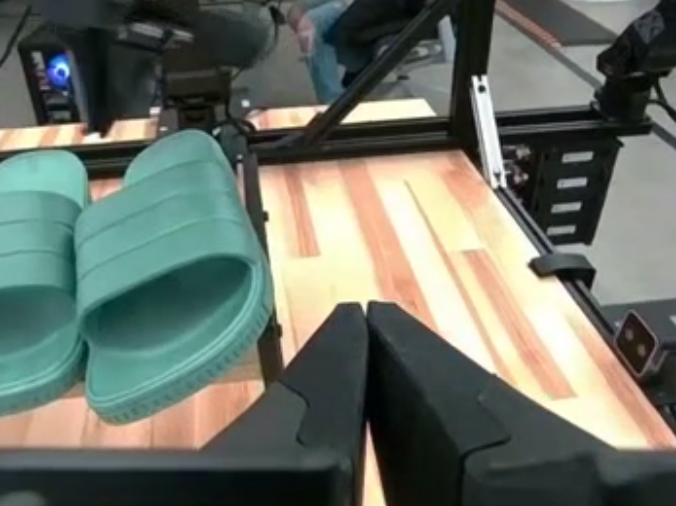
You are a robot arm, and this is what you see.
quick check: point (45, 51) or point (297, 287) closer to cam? point (297, 287)
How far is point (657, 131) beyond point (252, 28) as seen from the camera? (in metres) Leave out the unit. 2.682
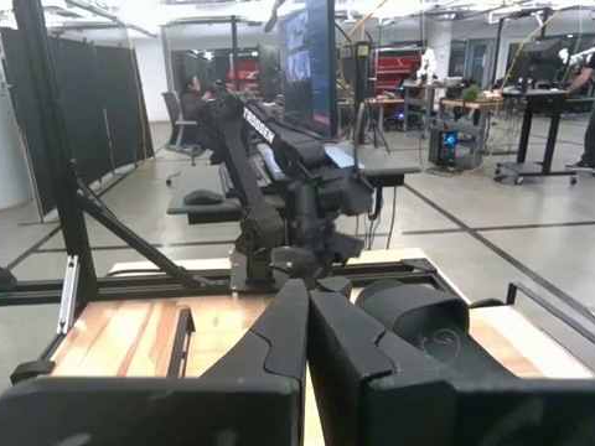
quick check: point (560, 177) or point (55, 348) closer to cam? point (55, 348)
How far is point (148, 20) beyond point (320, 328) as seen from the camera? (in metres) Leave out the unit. 4.177
